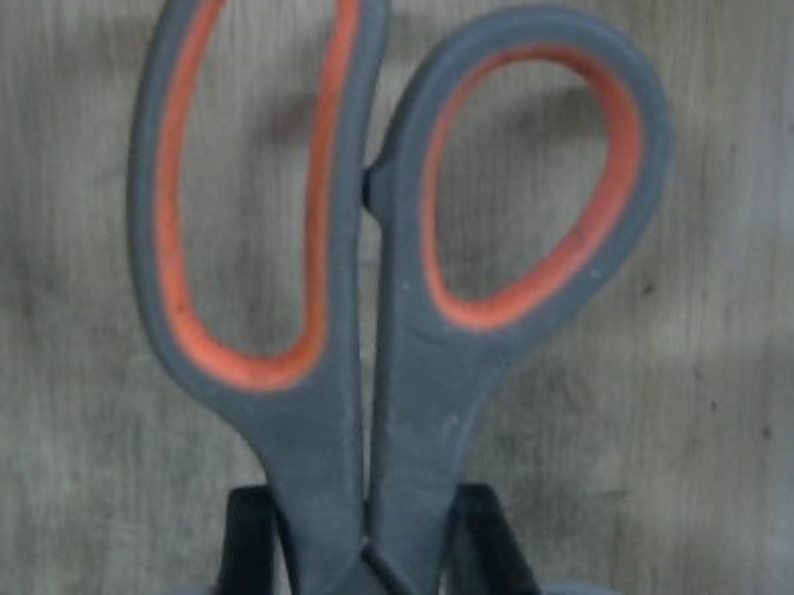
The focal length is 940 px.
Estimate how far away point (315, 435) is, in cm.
13.7
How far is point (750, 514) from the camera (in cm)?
16.7
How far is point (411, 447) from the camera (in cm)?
13.8
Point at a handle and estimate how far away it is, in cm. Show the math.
Location: (289, 399)
Edges: (131, 251), (354, 262)
Size in pixels = sqrt((354 - 131)^2 + (262 - 251)^2) = 223 px
Physical size: about 3.4 cm
Depth = focal length * physical size / size in pixels = 940 * 3.4 / 223 = 14.3 cm
